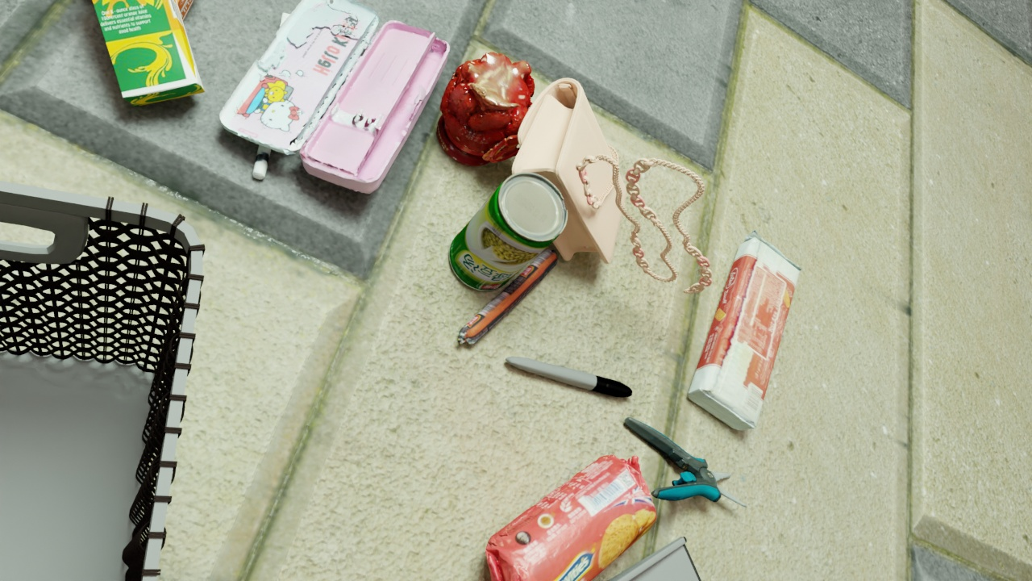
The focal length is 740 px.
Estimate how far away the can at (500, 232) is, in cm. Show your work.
Edge pixels: (551, 182), (464, 285)
Actual span across the view ≈ 12.2 cm
Apparent span = √((551 - 464)² + (285 - 182)²) = 135 px
Depth = focal length · actual span / apparent span = 740 · 12.2 / 135 = 66.9 cm
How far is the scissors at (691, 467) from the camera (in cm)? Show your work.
Edge pixels: (625, 419), (744, 506)
Actual span across the view ≈ 14.3 cm
Apparent span = √((744 - 625)² + (506 - 419)²) = 147 px
Depth = focal length · actual span / apparent span = 740 · 14.3 / 147 = 72.0 cm
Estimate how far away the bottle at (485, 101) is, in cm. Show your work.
Edge pixels: (487, 52), (487, 163)
Actual span across the view ≈ 10.8 cm
Apparent span = 163 - 52 = 111 px
Depth = focal length · actual span / apparent span = 740 · 10.8 / 111 = 72.0 cm
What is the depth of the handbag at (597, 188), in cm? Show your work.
Edge pixels: (519, 131), (711, 282)
Actual span across the view ≈ 23.2 cm
Apparent span = √((711 - 519)² + (282 - 131)²) = 244 px
Depth = focal length · actual span / apparent span = 740 · 23.2 / 244 = 70.4 cm
